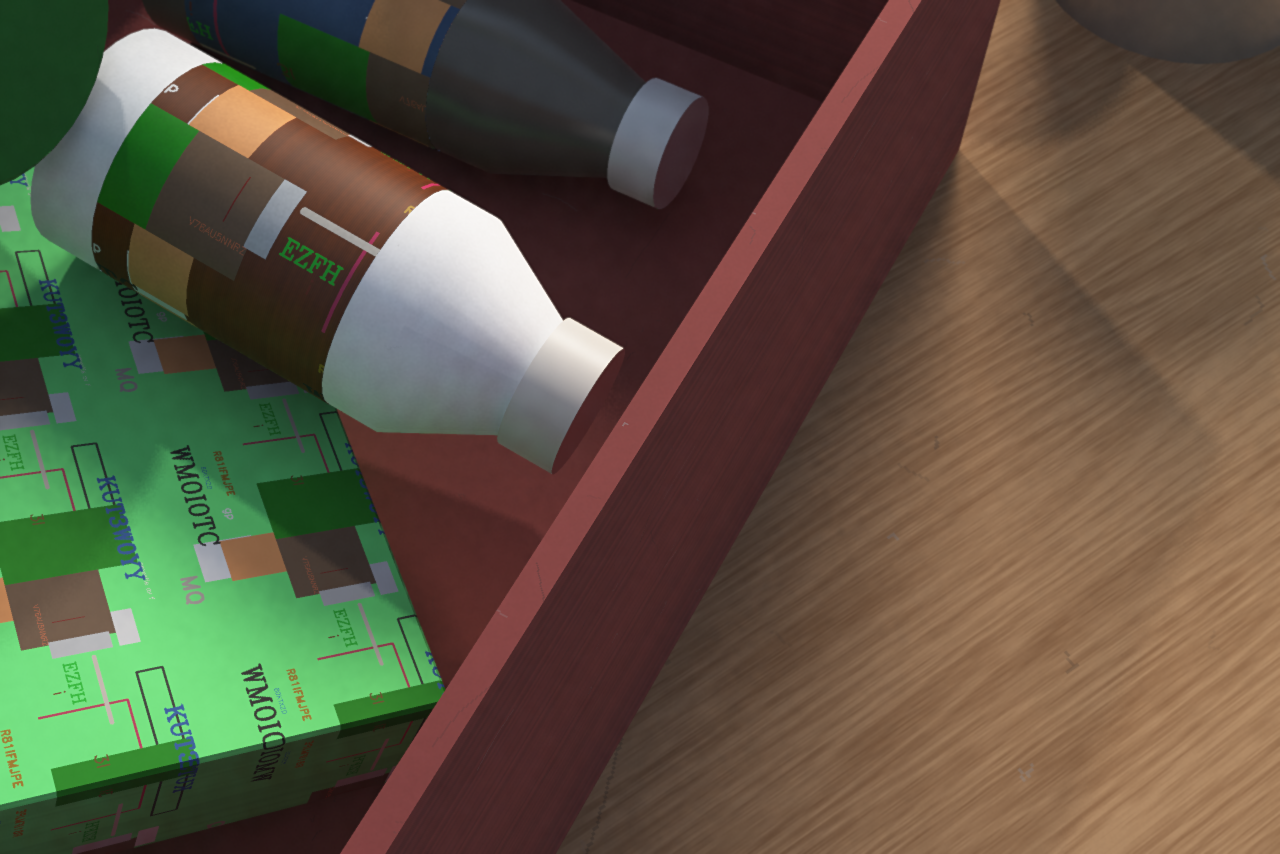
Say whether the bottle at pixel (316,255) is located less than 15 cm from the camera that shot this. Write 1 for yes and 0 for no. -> 0
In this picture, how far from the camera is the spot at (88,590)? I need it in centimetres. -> 31
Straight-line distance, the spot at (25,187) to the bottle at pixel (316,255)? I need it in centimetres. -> 9
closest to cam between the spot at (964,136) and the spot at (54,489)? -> spot at (54,489)
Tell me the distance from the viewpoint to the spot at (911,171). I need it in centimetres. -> 38
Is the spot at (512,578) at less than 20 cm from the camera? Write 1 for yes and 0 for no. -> 0
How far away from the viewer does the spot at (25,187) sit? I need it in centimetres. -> 36
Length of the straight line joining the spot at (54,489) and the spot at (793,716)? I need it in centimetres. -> 16
